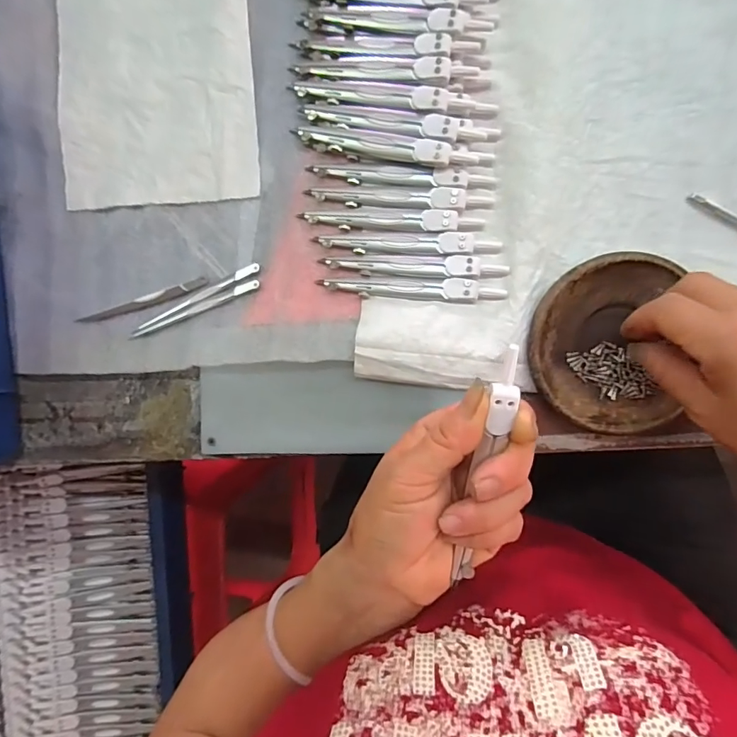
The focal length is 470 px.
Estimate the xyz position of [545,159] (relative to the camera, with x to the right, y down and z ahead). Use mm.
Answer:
(116, -137, 306)

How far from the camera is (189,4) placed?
1.135ft

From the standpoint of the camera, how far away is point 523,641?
23.7 centimetres

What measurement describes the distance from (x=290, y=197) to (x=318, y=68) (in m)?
0.090

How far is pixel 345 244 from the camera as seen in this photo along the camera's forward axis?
338 mm

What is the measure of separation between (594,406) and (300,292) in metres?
0.218

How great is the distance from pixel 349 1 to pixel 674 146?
23.9cm

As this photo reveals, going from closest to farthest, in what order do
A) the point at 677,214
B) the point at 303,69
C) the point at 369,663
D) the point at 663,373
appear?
the point at 369,663 → the point at 663,373 → the point at 677,214 → the point at 303,69

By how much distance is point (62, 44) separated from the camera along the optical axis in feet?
1.210

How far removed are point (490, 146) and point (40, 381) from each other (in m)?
0.387

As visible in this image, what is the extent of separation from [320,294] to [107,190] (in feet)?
0.595

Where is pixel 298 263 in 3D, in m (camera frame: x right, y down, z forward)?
(-0.050, -0.076, 0.347)

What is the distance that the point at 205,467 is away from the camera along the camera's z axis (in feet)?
2.107

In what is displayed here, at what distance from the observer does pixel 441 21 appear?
0.306m

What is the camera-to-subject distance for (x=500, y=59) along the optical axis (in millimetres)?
317

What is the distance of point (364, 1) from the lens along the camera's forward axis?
1.057ft

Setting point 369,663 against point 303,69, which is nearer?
point 369,663

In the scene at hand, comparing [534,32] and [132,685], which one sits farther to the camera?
[132,685]

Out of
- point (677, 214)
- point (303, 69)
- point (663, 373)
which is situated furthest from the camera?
point (303, 69)

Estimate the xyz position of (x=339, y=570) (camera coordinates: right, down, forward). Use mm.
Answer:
(-15, 105, 247)

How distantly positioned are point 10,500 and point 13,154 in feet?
1.113

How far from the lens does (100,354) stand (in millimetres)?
368

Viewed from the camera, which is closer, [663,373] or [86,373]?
[663,373]
